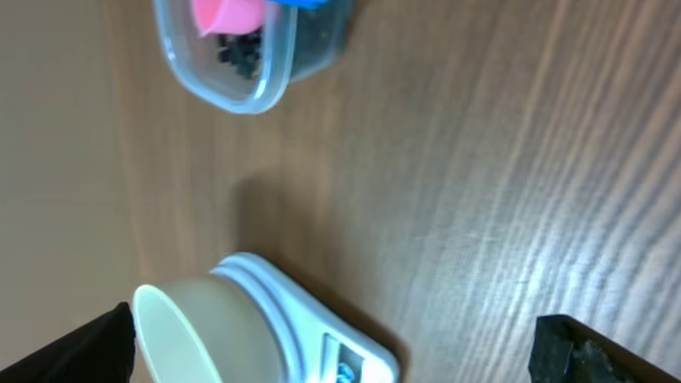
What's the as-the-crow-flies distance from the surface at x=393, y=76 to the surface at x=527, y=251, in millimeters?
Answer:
122 millimeters
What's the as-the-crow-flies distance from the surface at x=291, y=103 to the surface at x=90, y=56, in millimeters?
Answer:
344 millimeters
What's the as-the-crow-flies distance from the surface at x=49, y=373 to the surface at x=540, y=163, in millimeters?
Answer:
214 millimeters
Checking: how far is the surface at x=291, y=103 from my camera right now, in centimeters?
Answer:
34.1 centimeters
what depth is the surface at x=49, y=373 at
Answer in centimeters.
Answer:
6.9 centimeters
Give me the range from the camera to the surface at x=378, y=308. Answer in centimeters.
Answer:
34.8 centimeters
